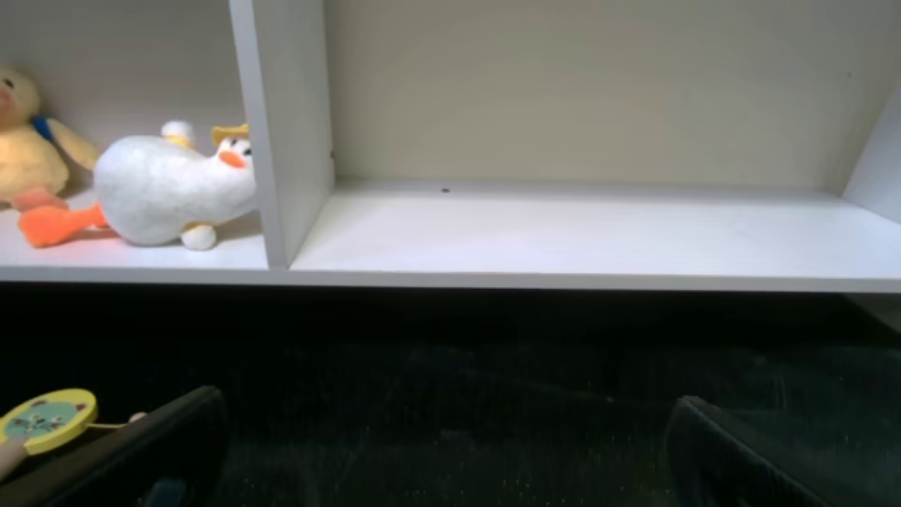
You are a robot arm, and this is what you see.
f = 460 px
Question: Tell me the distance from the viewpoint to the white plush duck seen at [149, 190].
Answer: 32.0cm

